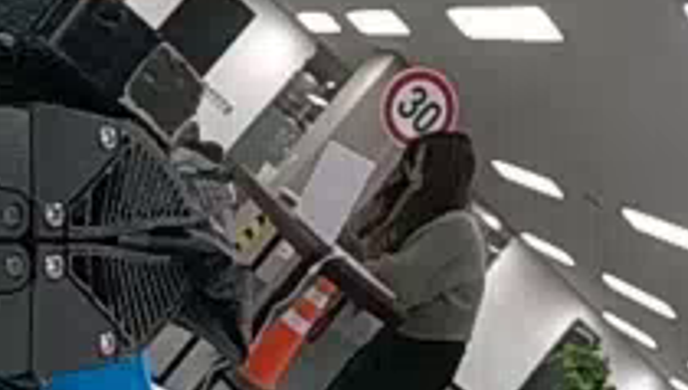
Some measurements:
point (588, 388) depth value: 6.23 metres
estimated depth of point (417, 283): 2.09 metres
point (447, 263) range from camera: 2.10 metres
